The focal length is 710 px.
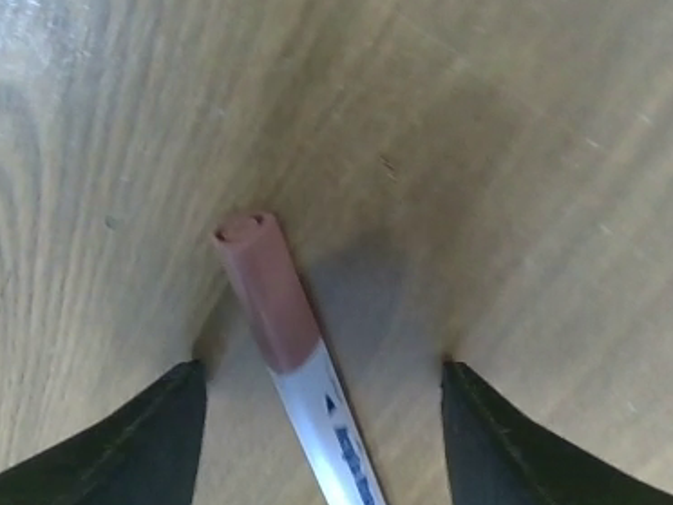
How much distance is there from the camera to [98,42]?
116 millimetres

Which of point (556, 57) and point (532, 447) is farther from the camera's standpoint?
point (556, 57)

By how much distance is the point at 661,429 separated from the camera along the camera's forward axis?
0.16 metres

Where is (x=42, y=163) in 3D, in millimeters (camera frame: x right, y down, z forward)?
(-52, -16, 128)

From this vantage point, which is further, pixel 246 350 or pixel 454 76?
pixel 246 350

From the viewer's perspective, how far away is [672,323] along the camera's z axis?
0.468 ft

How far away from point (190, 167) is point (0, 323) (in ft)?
0.19

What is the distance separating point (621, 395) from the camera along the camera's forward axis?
0.504 feet

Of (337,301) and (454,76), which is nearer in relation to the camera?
(454,76)

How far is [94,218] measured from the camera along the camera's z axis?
0.13 m

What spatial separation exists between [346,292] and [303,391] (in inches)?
0.85

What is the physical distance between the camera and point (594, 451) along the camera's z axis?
0.16 meters

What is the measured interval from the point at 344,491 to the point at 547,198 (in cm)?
7.9

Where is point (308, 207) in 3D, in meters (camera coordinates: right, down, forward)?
(-0.005, -0.008, 0.131)

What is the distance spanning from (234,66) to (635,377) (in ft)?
0.34

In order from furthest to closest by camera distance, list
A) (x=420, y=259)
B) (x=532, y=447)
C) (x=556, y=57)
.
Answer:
1. (x=420, y=259)
2. (x=556, y=57)
3. (x=532, y=447)

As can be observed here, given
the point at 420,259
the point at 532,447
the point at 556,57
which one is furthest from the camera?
the point at 420,259

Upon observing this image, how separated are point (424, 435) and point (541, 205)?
0.06 meters

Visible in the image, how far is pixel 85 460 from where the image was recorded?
0.09 metres

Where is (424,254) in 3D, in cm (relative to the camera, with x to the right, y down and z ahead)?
(1.7, 0.0, 13.5)

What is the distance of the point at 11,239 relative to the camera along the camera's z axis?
136 millimetres

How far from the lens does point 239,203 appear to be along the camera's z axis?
0.13 metres

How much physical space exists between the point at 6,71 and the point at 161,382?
0.194ft
